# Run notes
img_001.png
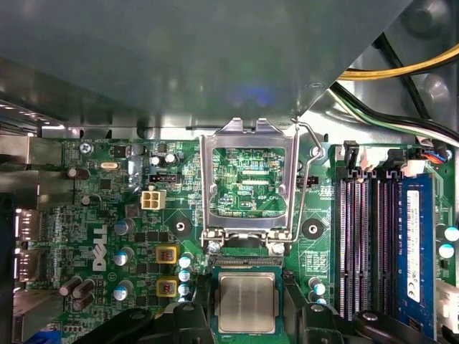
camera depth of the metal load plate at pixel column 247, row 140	13.9 cm
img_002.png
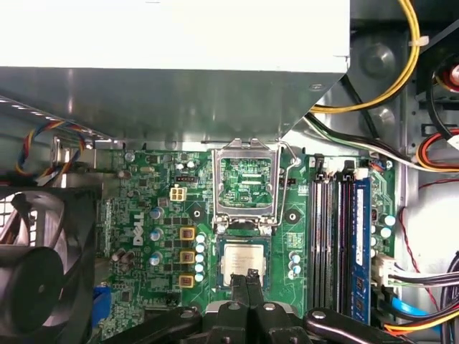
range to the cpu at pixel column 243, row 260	21.7 cm
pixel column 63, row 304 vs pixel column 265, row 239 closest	pixel column 63, row 304
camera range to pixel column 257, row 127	16.7 cm
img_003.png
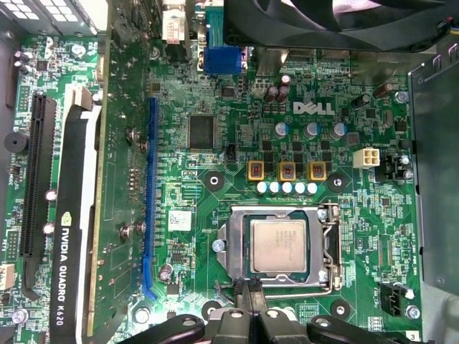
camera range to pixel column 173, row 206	16.7 cm
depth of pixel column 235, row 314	10.3 cm
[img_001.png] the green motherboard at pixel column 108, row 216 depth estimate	16.2 cm
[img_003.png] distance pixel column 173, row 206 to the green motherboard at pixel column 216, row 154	4.0 cm
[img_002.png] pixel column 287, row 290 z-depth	22.1 cm
